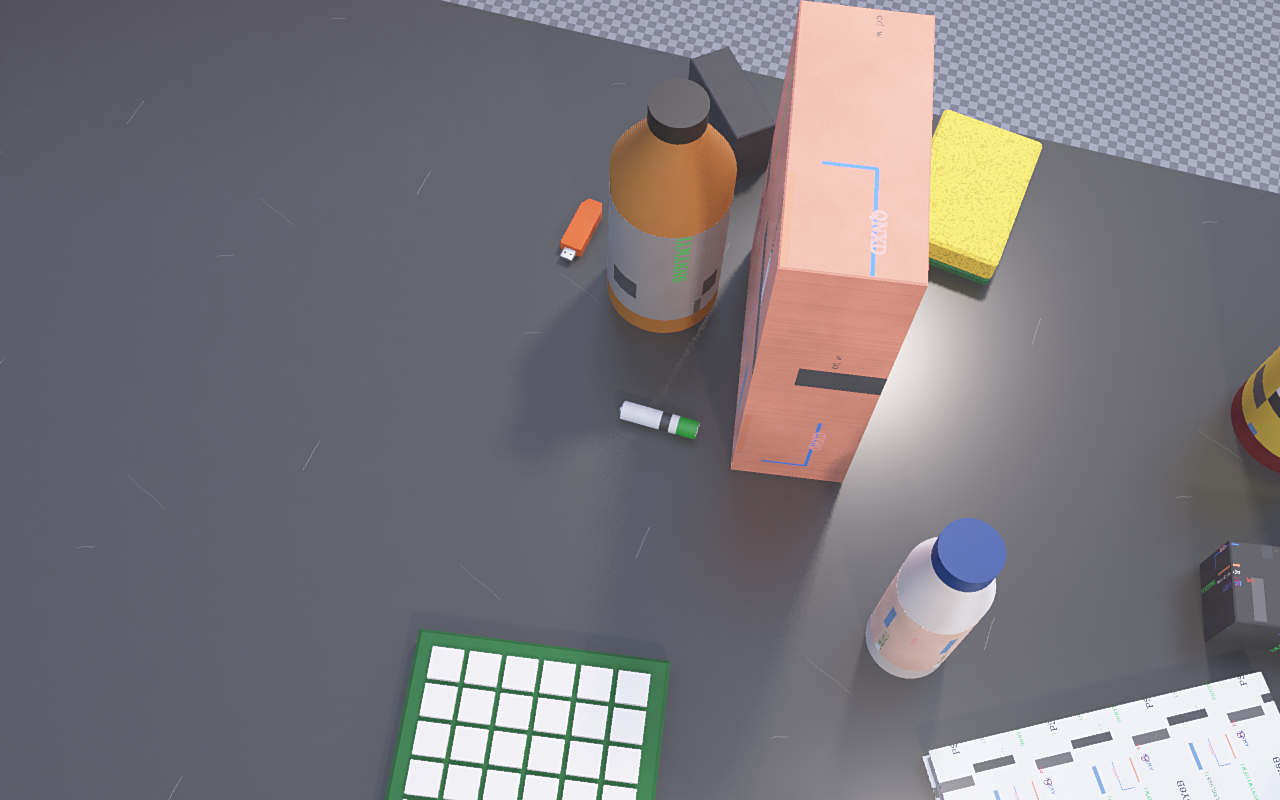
Query: Could you figure out which of the bottle at (936, 598) and pixel (760, 58) is farther away?
Result: pixel (760, 58)
Query: Are the camera and pixel (1002, 124) separated by more than 300cm?
Result: no
Query: Let me know whether the battery at (659, 420) is farther from the camera than 200cm.
Result: no
